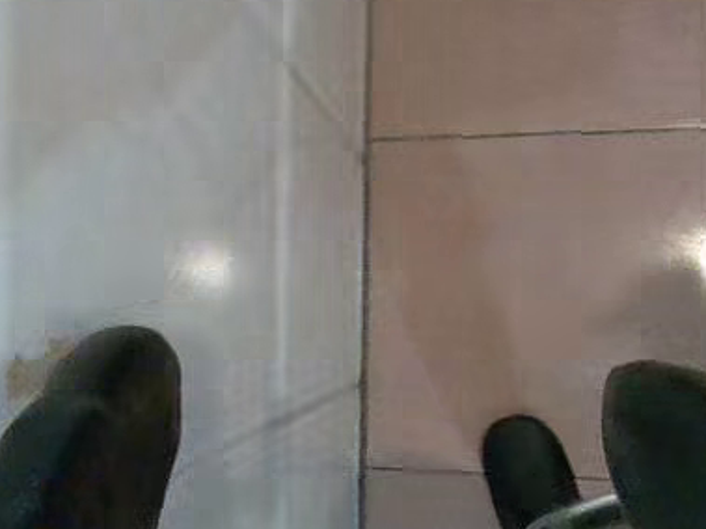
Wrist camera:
distance from camera to the point at column 274, row 205? Answer in a sentence. From the lens, the point at column 274, row 205 is about 42.1 centimeters away.
Is the point at column 690, row 494 more than 5 centimeters from where the picture was taken? Yes
Say the depth of the point at column 341, row 505. Answer in a sentence. From where the picture was taken, the point at column 341, row 505 is about 58.0 centimeters away.
Quick check: how far is the point at column 395, row 326 from the point at column 638, row 449? Answer in a sentence. The estimated distance from the point at column 638, row 449 to the point at column 395, row 326 is 55.4 centimeters.
Length of the straight line joining the point at column 669, row 15 and the point at column 690, row 494? Answer in a sentence. The 3D distance between the point at column 669, row 15 and the point at column 690, row 494 comes to 63.4 centimeters.
Does the point at column 669, row 15 lie farther from the camera than the point at column 638, row 449? Yes
The point at column 203, row 51 — depth? Answer in a sentence. The photo places the point at column 203, row 51 at a depth of 32.6 centimeters.
What's the z-distance of the point at column 395, row 326 from the camera? Answer in a sentence. The point at column 395, row 326 has a depth from the camera of 64.6 centimeters.
